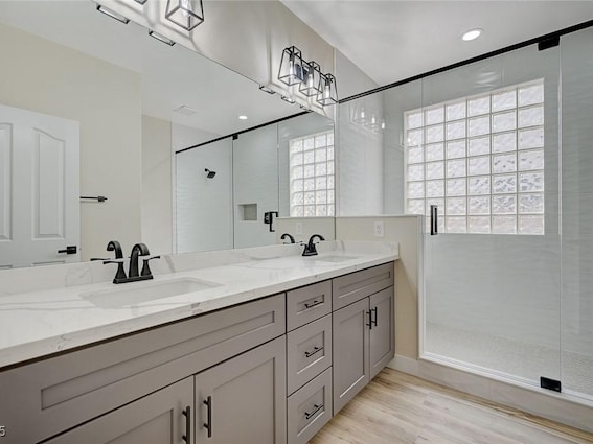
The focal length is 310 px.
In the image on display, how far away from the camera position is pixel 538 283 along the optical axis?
2531 millimetres

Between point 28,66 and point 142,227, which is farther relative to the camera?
point 142,227

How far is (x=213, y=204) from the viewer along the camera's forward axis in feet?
5.87

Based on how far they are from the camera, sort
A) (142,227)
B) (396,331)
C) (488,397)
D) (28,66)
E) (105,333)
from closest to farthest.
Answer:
(105,333)
(28,66)
(142,227)
(488,397)
(396,331)

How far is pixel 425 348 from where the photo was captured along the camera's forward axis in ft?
7.72

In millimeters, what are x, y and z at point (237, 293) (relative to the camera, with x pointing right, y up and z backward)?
(-207, -249, -1075)

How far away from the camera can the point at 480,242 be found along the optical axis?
2.74 m

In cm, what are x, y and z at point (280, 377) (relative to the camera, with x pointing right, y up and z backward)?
(-7, -64, -127)

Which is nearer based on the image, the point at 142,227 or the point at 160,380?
the point at 160,380

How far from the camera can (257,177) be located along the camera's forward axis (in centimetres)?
210

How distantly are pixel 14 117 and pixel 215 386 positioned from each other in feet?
3.71

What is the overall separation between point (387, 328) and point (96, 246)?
6.33 ft

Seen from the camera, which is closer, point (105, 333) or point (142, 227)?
point (105, 333)

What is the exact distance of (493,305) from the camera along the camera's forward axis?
8.85ft

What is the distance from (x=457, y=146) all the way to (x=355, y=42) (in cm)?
125

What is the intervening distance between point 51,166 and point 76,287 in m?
0.46

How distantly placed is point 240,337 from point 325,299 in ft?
1.96

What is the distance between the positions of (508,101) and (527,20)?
1.84 feet

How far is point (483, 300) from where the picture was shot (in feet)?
8.94

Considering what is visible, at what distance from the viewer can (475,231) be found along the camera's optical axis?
8.99 feet

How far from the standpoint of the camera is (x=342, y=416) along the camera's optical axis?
1778 millimetres

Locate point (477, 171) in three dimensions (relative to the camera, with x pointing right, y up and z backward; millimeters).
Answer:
(1529, 427, -2710)

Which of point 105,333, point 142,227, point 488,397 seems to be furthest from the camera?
point 488,397
